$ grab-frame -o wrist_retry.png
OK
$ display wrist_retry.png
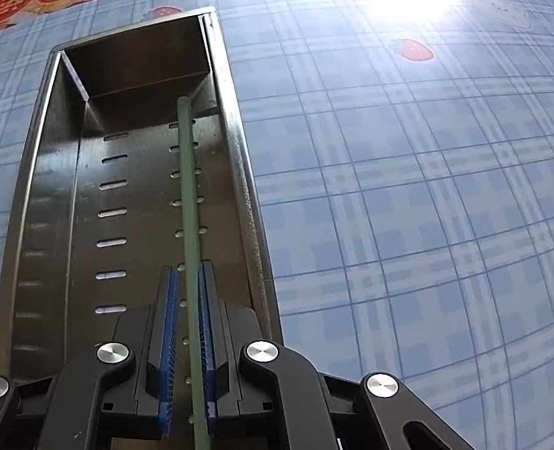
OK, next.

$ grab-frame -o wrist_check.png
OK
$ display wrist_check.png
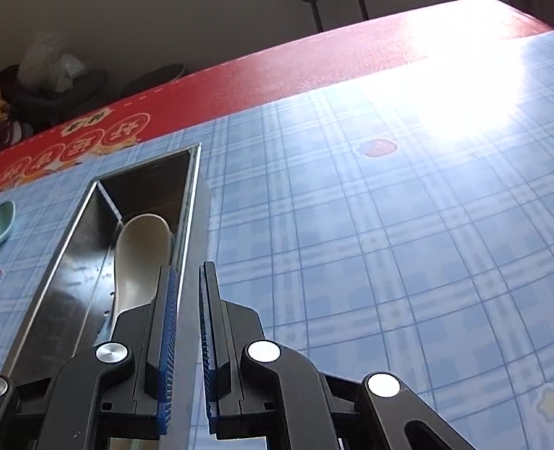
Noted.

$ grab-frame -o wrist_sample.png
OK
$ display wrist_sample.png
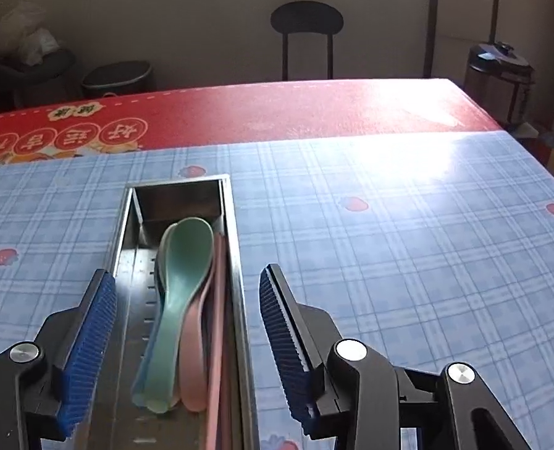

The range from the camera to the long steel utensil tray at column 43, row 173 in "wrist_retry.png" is 14.3 centimeters.
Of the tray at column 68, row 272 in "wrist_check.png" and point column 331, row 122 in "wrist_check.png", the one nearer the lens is the tray at column 68, row 272 in "wrist_check.png".
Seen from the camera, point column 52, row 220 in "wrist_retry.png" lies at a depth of 14.7 centimeters.
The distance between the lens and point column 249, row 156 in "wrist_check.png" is 31.5 centimeters.
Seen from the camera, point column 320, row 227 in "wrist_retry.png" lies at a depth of 16.7 centimeters.
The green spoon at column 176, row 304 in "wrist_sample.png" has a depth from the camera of 25.0 centimeters.
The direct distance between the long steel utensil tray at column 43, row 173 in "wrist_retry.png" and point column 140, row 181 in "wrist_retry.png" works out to 4.8 centimeters.
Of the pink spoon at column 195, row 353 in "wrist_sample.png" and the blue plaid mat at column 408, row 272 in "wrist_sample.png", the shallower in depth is the pink spoon.
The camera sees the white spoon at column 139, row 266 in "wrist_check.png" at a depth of 21.2 centimeters.
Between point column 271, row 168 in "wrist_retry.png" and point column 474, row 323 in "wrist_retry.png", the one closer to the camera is point column 474, row 323 in "wrist_retry.png".
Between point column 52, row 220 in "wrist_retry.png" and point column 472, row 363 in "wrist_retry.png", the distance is 19.2 centimeters.
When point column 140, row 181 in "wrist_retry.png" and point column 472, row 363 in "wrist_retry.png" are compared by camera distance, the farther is point column 140, row 181 in "wrist_retry.png".
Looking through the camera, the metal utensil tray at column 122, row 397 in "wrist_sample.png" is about 22.1 centimeters away.
